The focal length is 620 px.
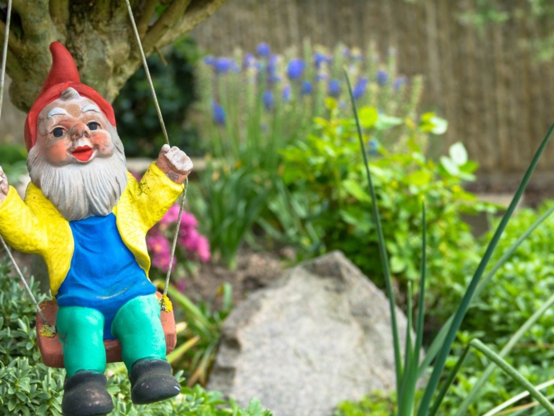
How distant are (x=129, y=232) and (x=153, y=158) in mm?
4558

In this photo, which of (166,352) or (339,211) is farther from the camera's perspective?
(339,211)

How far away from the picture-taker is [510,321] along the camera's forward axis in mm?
2627

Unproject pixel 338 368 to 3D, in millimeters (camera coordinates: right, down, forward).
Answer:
(244, 634, 2473)

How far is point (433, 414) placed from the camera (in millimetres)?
1596

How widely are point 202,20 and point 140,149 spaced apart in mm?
4120

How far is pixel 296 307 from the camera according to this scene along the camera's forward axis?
8.63ft

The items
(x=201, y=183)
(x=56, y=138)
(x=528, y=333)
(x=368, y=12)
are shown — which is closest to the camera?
(x=56, y=138)

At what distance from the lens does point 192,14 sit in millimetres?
1811

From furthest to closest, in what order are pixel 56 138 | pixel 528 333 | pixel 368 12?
pixel 368 12
pixel 528 333
pixel 56 138

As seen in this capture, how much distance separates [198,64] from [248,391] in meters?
3.96

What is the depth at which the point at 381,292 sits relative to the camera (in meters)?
2.82

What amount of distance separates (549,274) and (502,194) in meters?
3.87

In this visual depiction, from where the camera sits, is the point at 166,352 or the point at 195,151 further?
the point at 195,151

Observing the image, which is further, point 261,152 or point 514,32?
point 514,32

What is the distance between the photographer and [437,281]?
301 centimetres

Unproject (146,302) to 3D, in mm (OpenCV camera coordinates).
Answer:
(-257, 185, 1229)

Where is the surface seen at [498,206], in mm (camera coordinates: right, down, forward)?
(980, -9, 2766)

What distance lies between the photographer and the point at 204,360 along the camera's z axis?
2.65 metres

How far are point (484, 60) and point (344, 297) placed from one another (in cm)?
548

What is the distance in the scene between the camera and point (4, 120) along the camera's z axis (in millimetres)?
6594

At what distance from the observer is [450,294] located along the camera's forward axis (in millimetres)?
2977

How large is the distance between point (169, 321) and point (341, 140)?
2.03 meters
